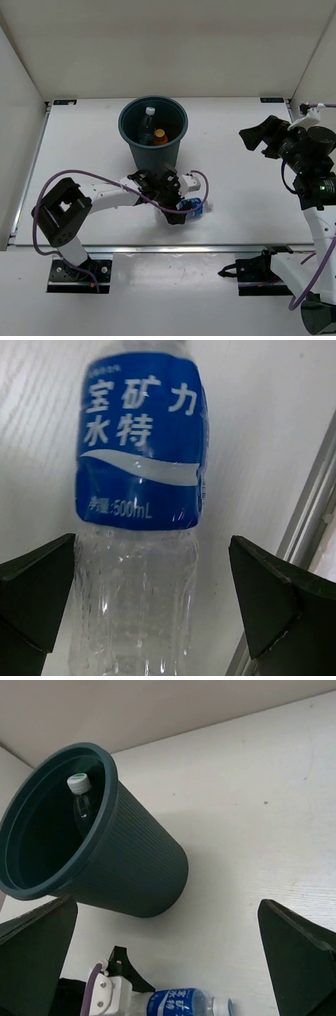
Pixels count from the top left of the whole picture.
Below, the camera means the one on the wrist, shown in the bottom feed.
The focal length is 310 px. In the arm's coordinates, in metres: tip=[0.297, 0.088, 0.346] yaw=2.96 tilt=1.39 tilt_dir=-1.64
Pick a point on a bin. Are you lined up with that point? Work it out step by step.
Bin: pixel (125, 874)
Spot straight below the gripper: (300, 982)
Gap right in the picture ≈ -0.177 m
Gap up in the picture ≈ 0.132 m
Picture right, in the arm's axes = (cos(yaw), sin(yaw)) = (cos(2.96), sin(2.96)) = (-0.984, 0.181)
Picture up, in the arm's axes = (-sin(yaw), cos(yaw)) = (-0.181, -0.984)
Move = gap right × picture right + gap up × picture up = -0.177 × (-0.984, 0.181) + 0.132 × (-0.181, -0.984) = (0.150, -0.162) m
New position = tip + move = (0.297, 0.088) + (0.150, -0.162) = (0.447, -0.074) m
Distance to move = √(0.150² + (-0.162)²) = 0.221 m
Lined up (within 0.02 m)? 0.221 ≥ 0.02, so no
